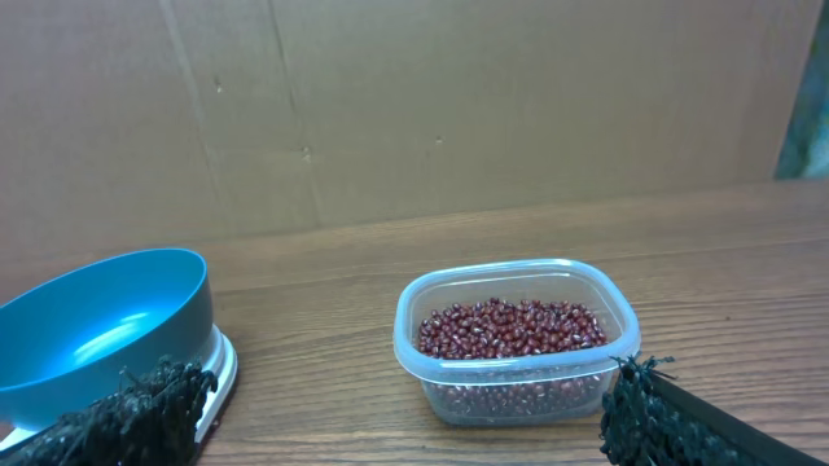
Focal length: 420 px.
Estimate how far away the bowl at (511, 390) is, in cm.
25.6
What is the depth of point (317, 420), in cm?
31.5
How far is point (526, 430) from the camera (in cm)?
28.3
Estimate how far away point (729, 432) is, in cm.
6.3
